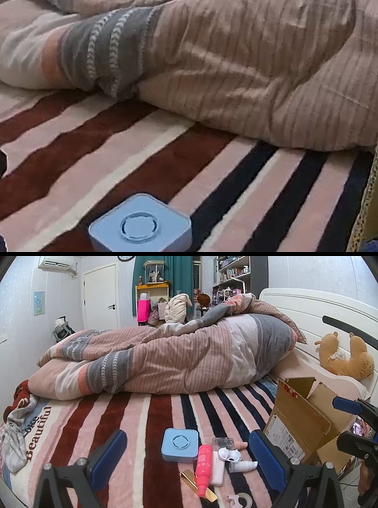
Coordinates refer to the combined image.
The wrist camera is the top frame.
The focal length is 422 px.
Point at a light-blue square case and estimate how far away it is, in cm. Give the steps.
Pixel: (140, 229)
Endpoints: (92, 243), (185, 216)
Span in pixels = √((185 − 92)² + (243 − 216)²) = 97 px
Physical span ≈ 9.6 cm
Distance from the camera = focal length × physical span / span in pixels = 422 × 9.6 / 97 = 41.8 cm
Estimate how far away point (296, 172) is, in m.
0.50
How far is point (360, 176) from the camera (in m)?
0.48
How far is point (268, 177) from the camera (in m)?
0.50
